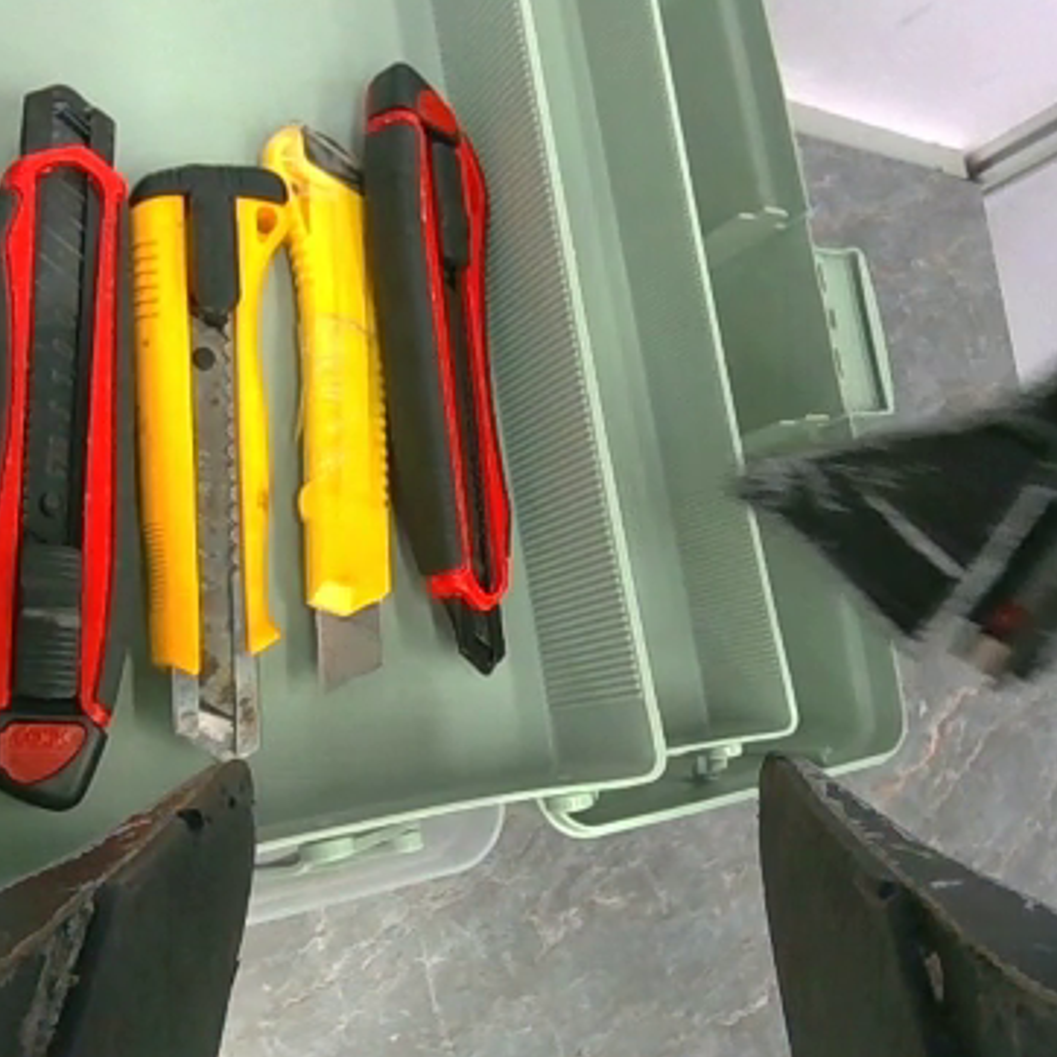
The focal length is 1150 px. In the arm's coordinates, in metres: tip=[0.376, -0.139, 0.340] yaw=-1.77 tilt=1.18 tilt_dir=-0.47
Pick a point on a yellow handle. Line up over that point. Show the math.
Yellow handle: pixel (343, 404)
Where the gripper would land: (21, 873)
Offset right in the image ≈ 0.028 m
Offset up in the image ≈ 0.109 m
Image right, in the arm's axes = (cos(yaw), sin(yaw)) = (cos(-1.77), sin(-1.77)) = (-0.198, -0.980)
Image up, in the arm's axes = (-sin(yaw), cos(yaw)) = (0.980, -0.198)
Move = offset right × image right + offset up × image up = 0.028 × (-0.198, -0.980) + 0.109 × (0.980, -0.198) = (0.101, -0.049) m
Goal = tip + move = (0.376, -0.139) + (0.101, -0.049) = (0.477, -0.188) m
Distance to move = √(0.101² + (-0.049)²) = 0.112 m
Lined up before moving (within 0.02 m)? 0.112 ≥ 0.02, so no
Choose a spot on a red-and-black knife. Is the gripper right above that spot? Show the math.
Red-and-black knife: pixel (24, 655)
Where the gripper would land: (21, 873)
Offset right in the image ≈ -0.041 m
Offset up in the image ≈ 0.036 m
Image right, in the arm's axes = (cos(yaw), sin(yaw)) = (cos(-1.77), sin(-1.77)) = (-0.198, -0.980)
Image up, in the arm's axes = (-sin(yaw), cos(yaw)) = (0.980, -0.198)
Move = offset right × image right + offset up × image up = -0.041 × (-0.198, -0.980) + 0.036 × (0.980, -0.198) = (0.043, 0.033) m
Goal = tip + move = (0.376, -0.139) + (0.043, 0.033) = (0.419, -0.106) m
Distance to move = √(0.043² + 0.033²) = 0.054 m
Lined up (within 0.02 m)? 0.054 ≥ 0.02, so no
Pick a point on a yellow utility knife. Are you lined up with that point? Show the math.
Yellow utility knife: pixel (205, 223)
Where the gripper would land: (21, 873)
Offset right in the image ≈ -0.012 m (measured in the arm's xy plane; from this camera angle, the point appears right of the landing spot)
Offset up in the image ≈ 0.141 m
Image right, in the arm's axes = (cos(yaw), sin(yaw)) = (cos(-1.77), sin(-1.77)) = (-0.198, -0.980)
Image up, in the arm's axes = (-sin(yaw), cos(yaw)) = (0.980, -0.198)
Move = offset right × image right + offset up × image up = -0.012 × (-0.198, -0.980) + 0.141 × (0.980, -0.198) = (0.141, -0.016) m
Goal = tip + move = (0.376, -0.139) + (0.141, -0.016) = (0.517, -0.155) m
Distance to move = √(0.141² + (-0.016)²) = 0.142 m
Lined up (within 0.02 m)? 0.142 ≥ 0.02, so no
